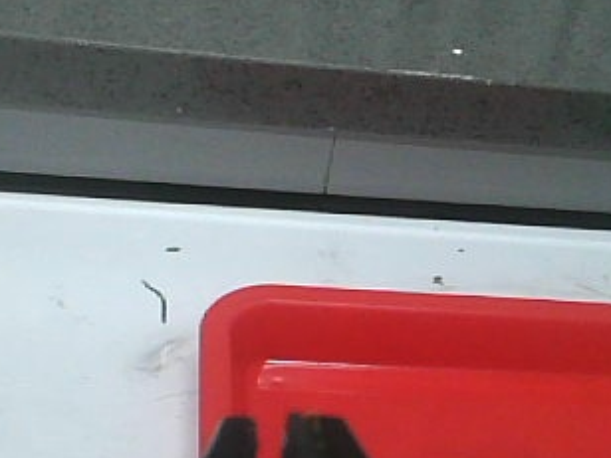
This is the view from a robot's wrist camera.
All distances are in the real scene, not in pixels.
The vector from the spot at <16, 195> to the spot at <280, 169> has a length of 6.0 in.
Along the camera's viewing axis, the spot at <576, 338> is 19.0 in out.
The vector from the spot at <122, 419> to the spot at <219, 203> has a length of 7.6 in.
